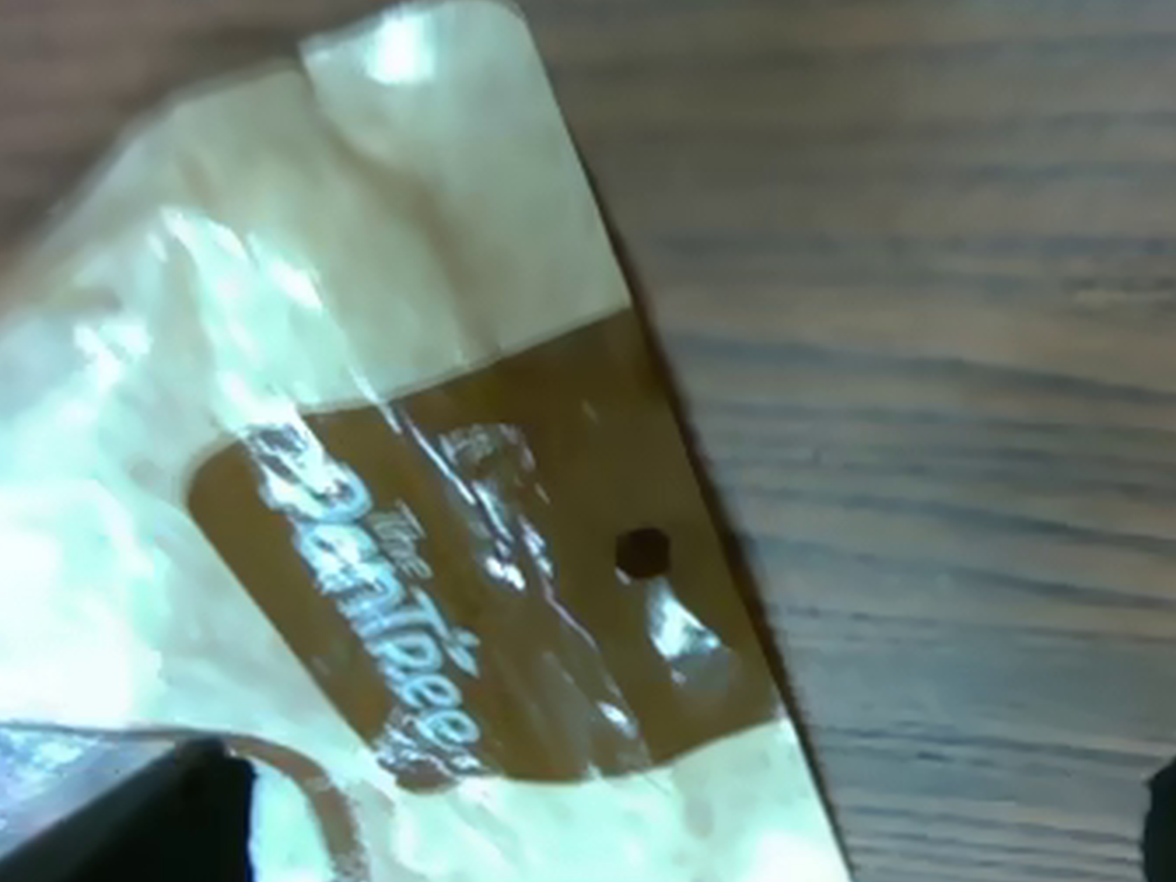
**Is the 3cm finger gap wide enough to fit the label? Return a boolean.**
False

**What displacement of the label @ column 428, row 523, in camera-frame left/right, up/down and forward/back, would make it coincide with the tan PanTree pouch @ column 264, row 495? Give it in centimeters.**
2.0 left; 0.4 up; 0.7 back

